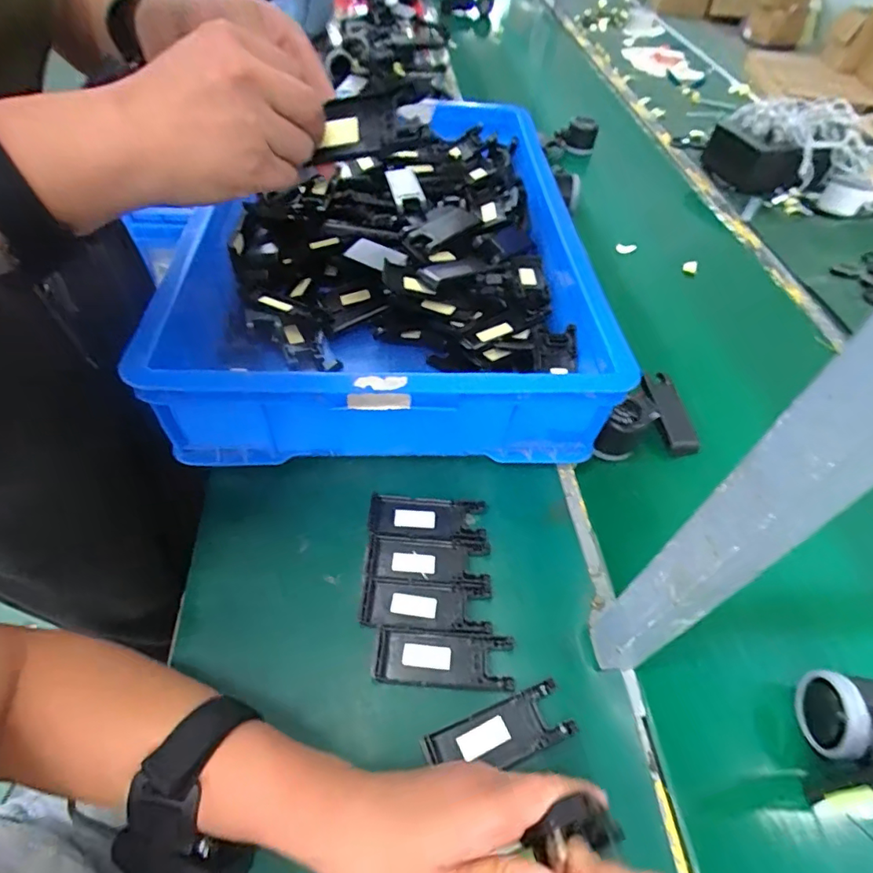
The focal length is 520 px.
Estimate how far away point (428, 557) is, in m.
0.43
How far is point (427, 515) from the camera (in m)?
0.46
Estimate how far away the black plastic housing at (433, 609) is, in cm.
41.3
